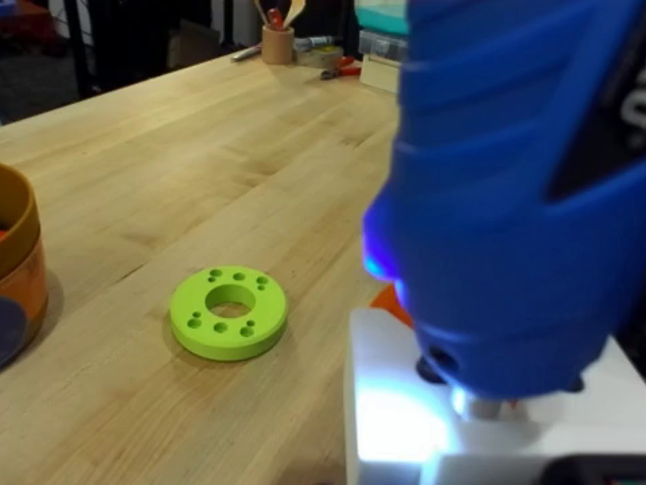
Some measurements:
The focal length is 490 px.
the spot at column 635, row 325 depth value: 15 in
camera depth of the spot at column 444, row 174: 3 in
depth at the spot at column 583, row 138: 2 in
